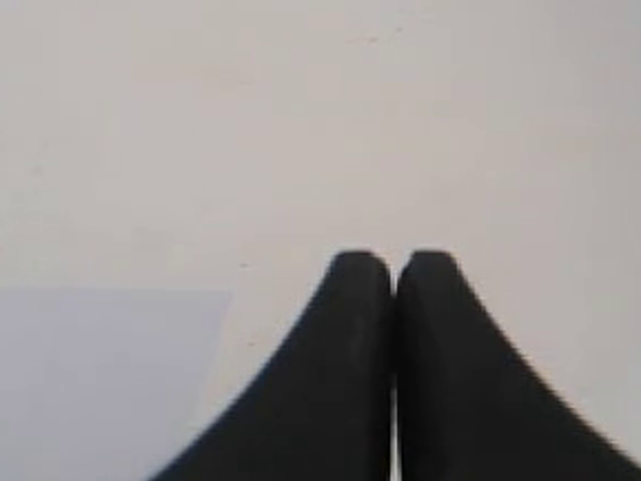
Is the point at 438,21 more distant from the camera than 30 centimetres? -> Yes
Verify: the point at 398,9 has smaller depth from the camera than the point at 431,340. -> No
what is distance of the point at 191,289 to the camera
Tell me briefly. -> Looking through the camera, the point at 191,289 is about 38.4 centimetres away.
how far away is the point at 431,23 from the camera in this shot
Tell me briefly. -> The point at 431,23 is at a depth of 50.5 centimetres.
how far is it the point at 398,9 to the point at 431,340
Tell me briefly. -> The point at 398,9 and the point at 431,340 are 43.7 centimetres apart.
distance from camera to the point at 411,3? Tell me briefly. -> The camera sees the point at 411,3 at a depth of 52.1 centimetres.
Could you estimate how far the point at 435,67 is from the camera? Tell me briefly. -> The point at 435,67 is at a depth of 47.6 centimetres.
